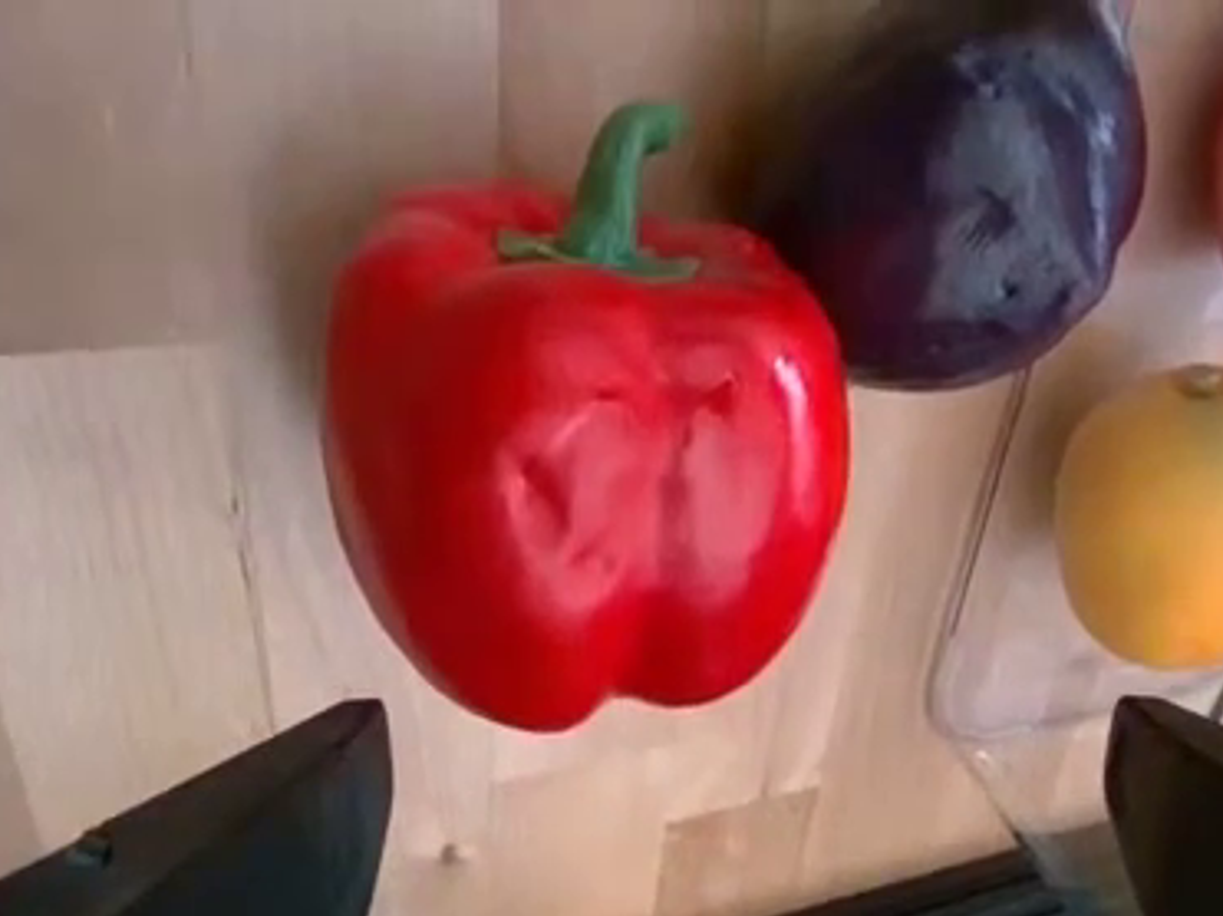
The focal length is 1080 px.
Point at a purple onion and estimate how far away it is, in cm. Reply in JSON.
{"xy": [957, 179], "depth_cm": 16.4}
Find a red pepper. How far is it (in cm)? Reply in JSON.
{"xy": [581, 433], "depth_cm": 13.2}
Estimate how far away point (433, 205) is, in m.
0.15
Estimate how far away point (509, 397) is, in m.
0.13
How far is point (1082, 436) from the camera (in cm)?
24.5
